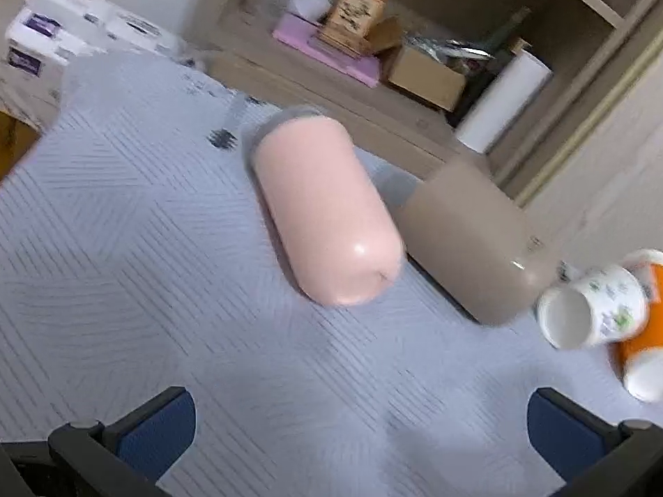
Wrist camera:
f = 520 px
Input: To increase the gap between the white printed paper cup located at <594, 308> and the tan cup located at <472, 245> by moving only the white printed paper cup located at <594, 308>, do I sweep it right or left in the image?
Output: right
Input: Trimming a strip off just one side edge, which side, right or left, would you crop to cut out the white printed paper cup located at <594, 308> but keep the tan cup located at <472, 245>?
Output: right
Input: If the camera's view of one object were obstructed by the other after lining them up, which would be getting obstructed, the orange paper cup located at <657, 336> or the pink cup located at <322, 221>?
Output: the orange paper cup
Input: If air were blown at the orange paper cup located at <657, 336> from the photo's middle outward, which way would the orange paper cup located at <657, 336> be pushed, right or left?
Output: right
